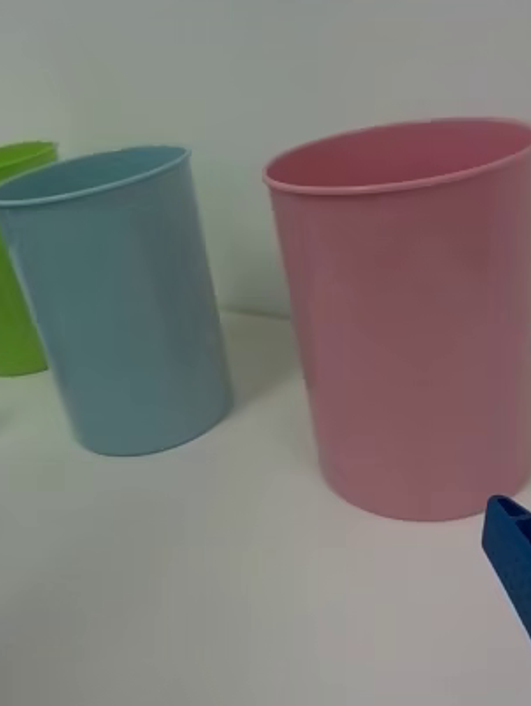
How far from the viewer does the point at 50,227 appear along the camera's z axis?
1.469 feet

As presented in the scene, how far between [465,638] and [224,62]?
48.3 cm

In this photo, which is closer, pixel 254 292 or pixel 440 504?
pixel 440 504

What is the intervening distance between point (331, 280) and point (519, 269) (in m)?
0.10

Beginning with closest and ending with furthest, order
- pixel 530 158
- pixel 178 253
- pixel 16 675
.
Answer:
pixel 530 158 → pixel 16 675 → pixel 178 253

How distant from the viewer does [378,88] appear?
531 millimetres

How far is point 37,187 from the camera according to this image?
0.56 m

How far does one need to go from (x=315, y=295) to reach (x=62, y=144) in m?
0.50

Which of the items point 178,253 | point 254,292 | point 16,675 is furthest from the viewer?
point 254,292

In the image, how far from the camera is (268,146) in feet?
2.02

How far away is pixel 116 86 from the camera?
2.203 ft

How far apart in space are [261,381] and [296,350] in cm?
5.6

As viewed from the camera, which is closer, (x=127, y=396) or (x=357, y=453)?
(x=357, y=453)

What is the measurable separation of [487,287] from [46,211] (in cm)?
27.5

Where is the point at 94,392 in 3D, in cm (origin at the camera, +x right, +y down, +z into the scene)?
(-13.1, 3.0, 52.5)

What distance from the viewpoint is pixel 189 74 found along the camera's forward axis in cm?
61.9

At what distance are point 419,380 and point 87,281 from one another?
0.768 ft

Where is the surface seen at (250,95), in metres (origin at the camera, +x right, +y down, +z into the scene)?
(-0.013, -0.226, 0.599)

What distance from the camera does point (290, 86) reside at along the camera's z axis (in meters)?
0.57

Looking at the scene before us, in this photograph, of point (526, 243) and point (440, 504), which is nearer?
point (526, 243)

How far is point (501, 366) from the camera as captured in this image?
387 millimetres

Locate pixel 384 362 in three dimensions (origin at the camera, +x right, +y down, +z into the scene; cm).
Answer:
(6.4, 0.5, 38.2)

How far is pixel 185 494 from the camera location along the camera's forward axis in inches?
19.76
